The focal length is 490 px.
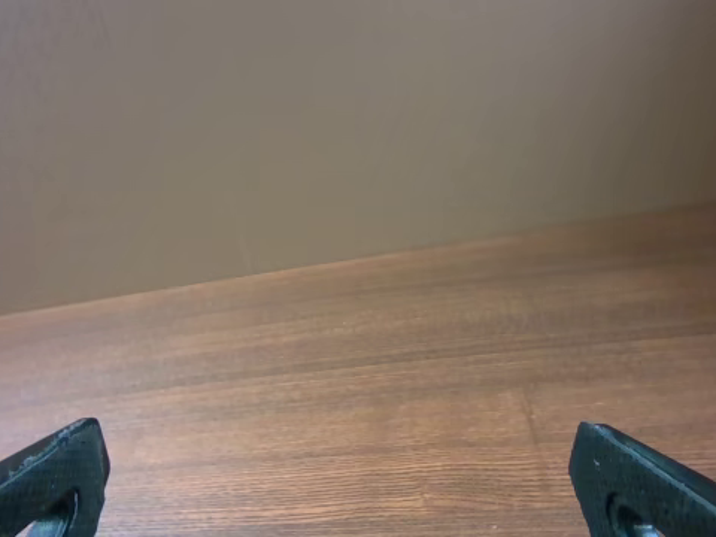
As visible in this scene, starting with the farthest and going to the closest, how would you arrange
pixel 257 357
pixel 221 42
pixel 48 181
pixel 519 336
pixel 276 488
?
pixel 48 181
pixel 221 42
pixel 257 357
pixel 519 336
pixel 276 488

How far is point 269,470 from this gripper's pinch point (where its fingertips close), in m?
0.275

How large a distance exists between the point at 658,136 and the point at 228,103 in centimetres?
48.4

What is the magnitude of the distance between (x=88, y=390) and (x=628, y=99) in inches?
25.30

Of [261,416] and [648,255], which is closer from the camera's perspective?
[261,416]

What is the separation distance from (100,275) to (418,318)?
18.02 inches

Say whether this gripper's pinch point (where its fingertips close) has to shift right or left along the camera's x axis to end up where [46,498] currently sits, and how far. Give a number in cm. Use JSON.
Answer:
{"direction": "left", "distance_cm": 4.7}

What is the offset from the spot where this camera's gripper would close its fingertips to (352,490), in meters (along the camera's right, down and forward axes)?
(-0.002, 0.109, 0.217)

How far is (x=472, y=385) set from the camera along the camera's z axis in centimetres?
37.9

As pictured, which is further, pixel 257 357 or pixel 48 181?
pixel 48 181

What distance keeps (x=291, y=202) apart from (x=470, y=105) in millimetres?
238

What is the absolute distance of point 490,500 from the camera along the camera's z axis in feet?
0.943

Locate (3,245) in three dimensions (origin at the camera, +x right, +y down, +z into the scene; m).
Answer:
(-0.487, -0.032, 0.651)

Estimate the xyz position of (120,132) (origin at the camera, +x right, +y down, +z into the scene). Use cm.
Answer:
(-28.4, -16.3, 56.9)

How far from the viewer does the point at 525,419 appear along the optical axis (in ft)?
1.108

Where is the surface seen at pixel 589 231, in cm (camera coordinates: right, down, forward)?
(27.5, -4.3, 57.6)

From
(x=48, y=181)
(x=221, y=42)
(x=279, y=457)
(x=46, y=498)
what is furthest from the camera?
(x=48, y=181)

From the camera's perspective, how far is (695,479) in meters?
0.069

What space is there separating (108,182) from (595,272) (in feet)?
1.891

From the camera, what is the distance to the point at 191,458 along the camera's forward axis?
0.365 meters

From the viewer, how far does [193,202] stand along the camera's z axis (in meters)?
0.606

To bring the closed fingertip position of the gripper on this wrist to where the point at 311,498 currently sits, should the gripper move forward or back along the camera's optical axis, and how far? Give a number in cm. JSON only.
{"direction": "forward", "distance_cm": 21.8}

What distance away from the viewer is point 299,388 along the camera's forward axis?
41.6 centimetres

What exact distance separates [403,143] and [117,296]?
451 mm

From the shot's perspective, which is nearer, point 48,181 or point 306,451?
point 306,451

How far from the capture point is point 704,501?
0.064 m

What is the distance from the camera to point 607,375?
36.1cm
